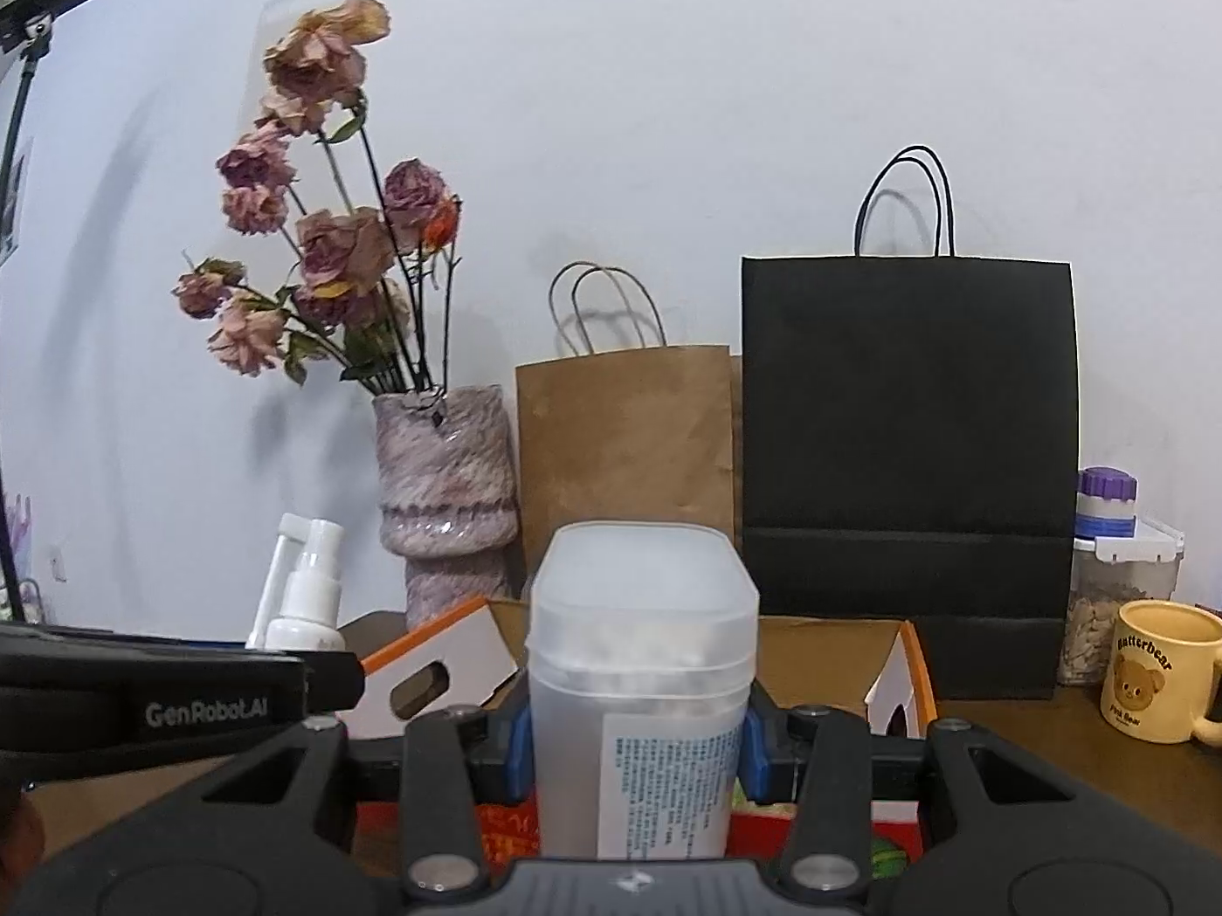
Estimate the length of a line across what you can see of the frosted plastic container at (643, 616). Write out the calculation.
Real span ≈ 3.6 cm
Edges: (531, 688), (748, 694)
Span in pixels = √((748 - 531)² + (694 - 688)²) = 217 px
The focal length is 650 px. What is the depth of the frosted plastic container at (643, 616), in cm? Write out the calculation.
Distance from the camera = focal length × real span / span in pixels = 650 × 3.6 / 217 = 10.8 cm
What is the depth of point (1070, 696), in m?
0.416
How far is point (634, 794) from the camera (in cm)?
10.3
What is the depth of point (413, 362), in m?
0.586
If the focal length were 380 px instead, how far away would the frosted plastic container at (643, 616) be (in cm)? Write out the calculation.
Distance from the camera = focal length × real span / span in pixels = 380 × 3.6 / 217 = 6.3 cm
